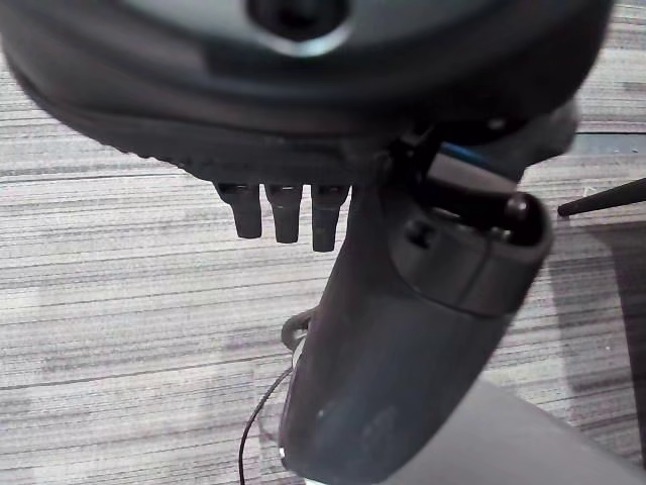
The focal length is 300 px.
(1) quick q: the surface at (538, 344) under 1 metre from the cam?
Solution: yes
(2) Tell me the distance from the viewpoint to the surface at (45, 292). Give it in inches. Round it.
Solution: around 19 inches
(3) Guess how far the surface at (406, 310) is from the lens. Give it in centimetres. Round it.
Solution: around 7 centimetres
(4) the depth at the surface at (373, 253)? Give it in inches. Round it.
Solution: around 3 inches
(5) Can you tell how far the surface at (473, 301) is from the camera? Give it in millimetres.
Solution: around 66 millimetres
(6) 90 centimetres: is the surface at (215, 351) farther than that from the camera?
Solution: no
